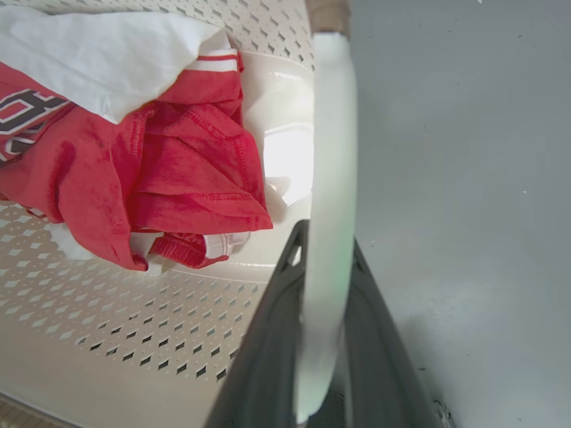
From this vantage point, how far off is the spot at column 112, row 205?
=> The camera is 22.1 cm from the spot at column 112, row 205.
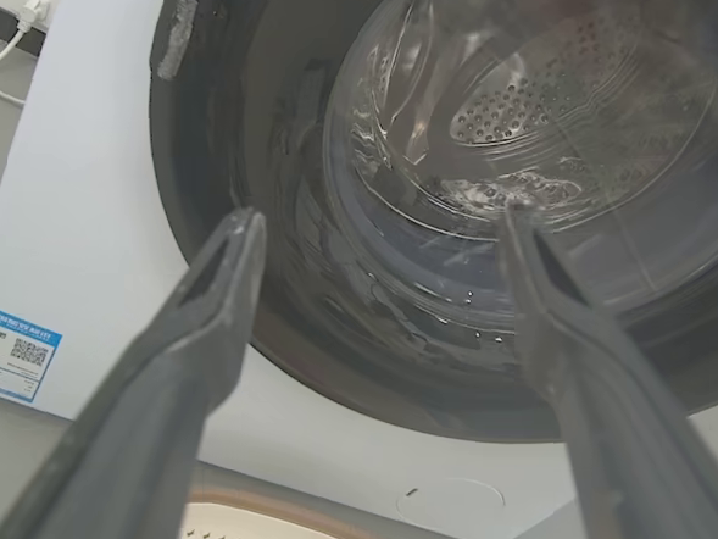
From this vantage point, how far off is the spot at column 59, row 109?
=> The camera is 37.7 cm from the spot at column 59, row 109.
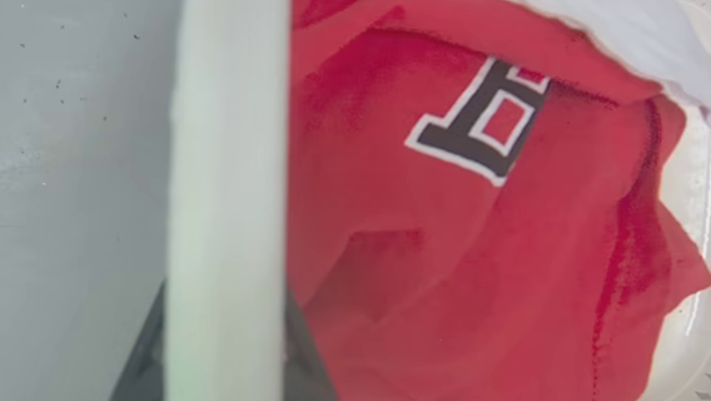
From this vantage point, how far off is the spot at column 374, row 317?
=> The camera is 18.8 cm from the spot at column 374, row 317.
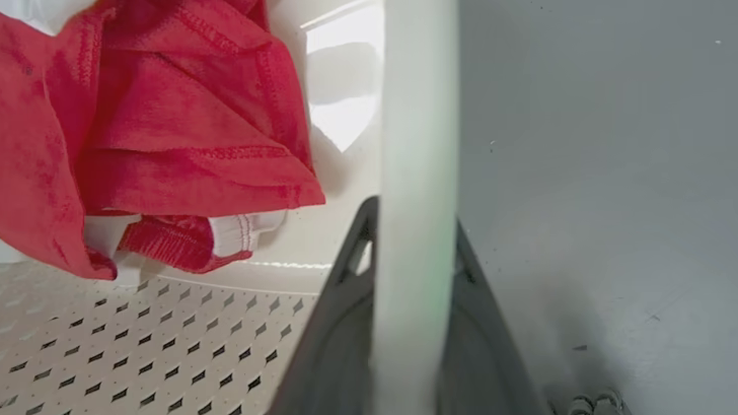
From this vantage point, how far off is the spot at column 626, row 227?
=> The camera is 41.3 cm from the spot at column 626, row 227.
